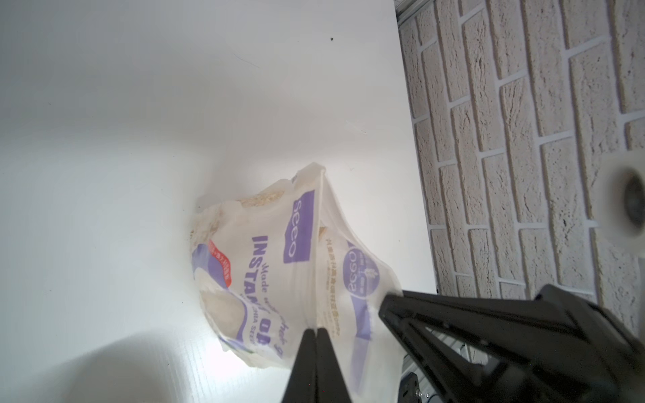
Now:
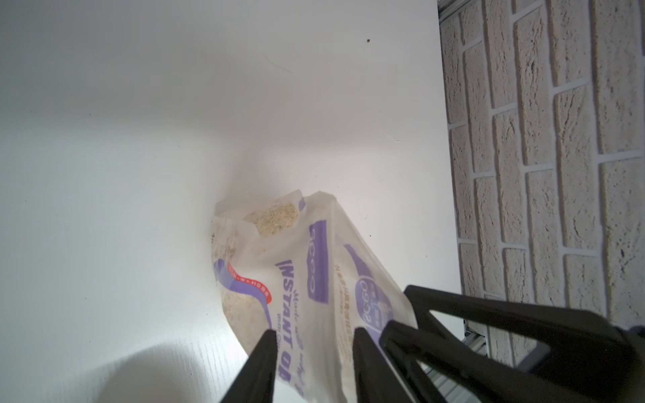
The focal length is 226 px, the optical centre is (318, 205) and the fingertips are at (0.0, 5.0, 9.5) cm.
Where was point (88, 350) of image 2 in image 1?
[56, 344]
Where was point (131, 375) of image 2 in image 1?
[102, 368]
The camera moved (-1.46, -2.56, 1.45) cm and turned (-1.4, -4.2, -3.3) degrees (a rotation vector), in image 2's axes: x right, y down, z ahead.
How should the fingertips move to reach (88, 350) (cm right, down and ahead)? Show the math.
In image 1: (56, 344)
Lens distortion: small
Corrected for the turn = (56, 344) rotated by (1.4, 4.2, 3.3) degrees = (88, 313)
Parallax in y = 313 - 350 = -37 px
Pixels from centre = 313 - 205 = 108 px
Depth = (focal length · move down - pixels from centre · move ahead) / parallax = (226 · (-2.56) - 108 · 1.45) / (-37) = (-578.56 - 156.6) / (-37) = -735.16 / (-37) = 19.9 cm
Right of the camera ≈ -20.3 cm
Down from the camera ≈ 12.0 cm
Offset = (right, down, depth) - fingertips = (-20.3, 12.0, 19.9) - (0.0, 5.0, 9.5) = (-20.3, 7.0, 10.4) cm
Between the fingers? no
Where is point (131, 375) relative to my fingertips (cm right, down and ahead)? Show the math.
In image 1: (102, 368)
Lens distortion: small
Corrected for the turn = (102, 368) rotated by (1.4, 4.2, 3.3) degrees = (127, 339)
Parallax in y = 339 - 375 = -36 px
Pixels from centre = 339 - 205 = 134 px
Depth = (focal length · move down - pixels from centre · move ahead) / parallax = (226 · (-2.56) - 134 · 1.45) / (-36) = (-578.56 - 194.3) / (-36) = -772.86 / (-36) = 21.5 cm
Right of the camera ≈ -17.9 cm
Down from the camera ≈ 15.2 cm
Offset = (right, down, depth) - fingertips = (-17.9, 15.2, 21.5) - (0.0, 5.0, 9.5) = (-17.9, 10.2, 12.0) cm
Between the fingers? no
